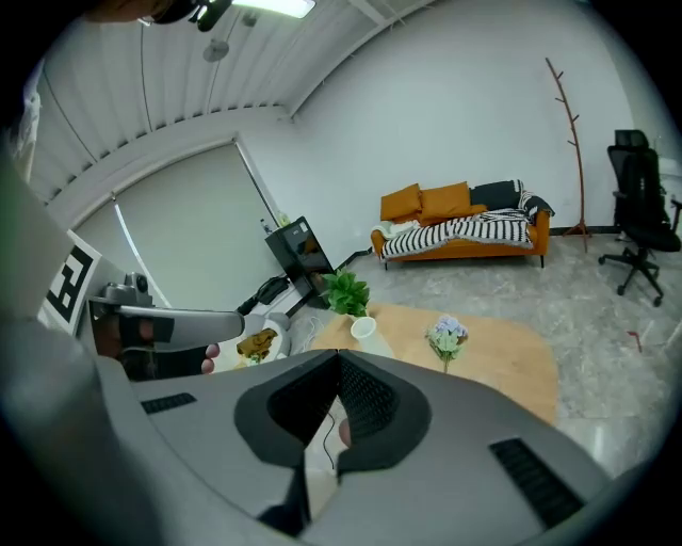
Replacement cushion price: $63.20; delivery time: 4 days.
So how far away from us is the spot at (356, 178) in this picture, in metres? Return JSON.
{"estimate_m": 2.18}
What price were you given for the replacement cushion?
$63.20
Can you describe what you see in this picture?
Past a gripper in the foreground, I see a wooden table with a green plant, a white vase and a small bunch of flowers, with an orange couch, a coat stand and a black office chair behind it.
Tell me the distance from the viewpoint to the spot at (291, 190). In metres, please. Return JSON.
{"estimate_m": 2.13}
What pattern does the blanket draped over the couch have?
It has black and white stripes.
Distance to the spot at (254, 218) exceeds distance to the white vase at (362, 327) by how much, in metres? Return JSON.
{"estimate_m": 1.50}
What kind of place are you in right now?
I am in an indoor room with white walls and a grey floor, set up like a lounge.
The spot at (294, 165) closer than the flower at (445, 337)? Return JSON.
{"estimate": false}
